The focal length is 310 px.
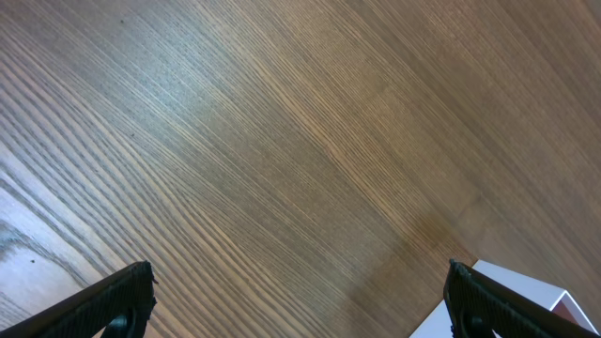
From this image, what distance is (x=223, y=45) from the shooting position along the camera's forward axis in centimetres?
28.3

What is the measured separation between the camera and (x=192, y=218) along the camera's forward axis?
275 mm

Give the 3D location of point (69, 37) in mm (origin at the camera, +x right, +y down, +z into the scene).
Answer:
(-195, -112, 254)

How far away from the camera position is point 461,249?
33.9 cm

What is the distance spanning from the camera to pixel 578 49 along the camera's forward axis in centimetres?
38.5

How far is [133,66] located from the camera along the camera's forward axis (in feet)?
0.870

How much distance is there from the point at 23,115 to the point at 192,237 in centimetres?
16.8

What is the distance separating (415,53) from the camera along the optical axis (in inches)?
13.02

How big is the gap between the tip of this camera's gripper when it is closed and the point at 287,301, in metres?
0.220

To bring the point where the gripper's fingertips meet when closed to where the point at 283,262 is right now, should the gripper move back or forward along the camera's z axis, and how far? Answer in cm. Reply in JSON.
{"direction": "forward", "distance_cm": 19.8}

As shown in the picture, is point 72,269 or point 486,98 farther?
point 486,98

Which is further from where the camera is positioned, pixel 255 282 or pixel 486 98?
pixel 486 98

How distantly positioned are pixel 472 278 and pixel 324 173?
22.5cm

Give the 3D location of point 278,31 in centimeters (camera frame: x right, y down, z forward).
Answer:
(-2.2, -13.5, 29.6)

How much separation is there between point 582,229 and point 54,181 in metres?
0.580

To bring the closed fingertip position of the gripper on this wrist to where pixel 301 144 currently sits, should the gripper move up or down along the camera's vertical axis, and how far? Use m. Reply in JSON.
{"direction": "up", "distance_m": 0.059}

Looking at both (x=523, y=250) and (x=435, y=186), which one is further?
(x=523, y=250)

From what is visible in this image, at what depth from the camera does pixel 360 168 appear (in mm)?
313

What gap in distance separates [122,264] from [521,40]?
0.495 meters

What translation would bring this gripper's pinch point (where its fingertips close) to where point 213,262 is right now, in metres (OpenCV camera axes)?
(-0.079, 0.051, 0.183)

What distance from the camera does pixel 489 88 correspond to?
13.88 inches

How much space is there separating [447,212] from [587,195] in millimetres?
210

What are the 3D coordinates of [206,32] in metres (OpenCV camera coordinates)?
(-0.088, -0.127, 0.280)

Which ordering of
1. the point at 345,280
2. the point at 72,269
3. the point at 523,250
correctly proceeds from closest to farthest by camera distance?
1. the point at 72,269
2. the point at 345,280
3. the point at 523,250

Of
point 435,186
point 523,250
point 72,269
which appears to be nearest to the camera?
point 72,269

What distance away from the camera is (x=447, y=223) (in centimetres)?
33.5

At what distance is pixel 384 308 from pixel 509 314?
27.7 cm
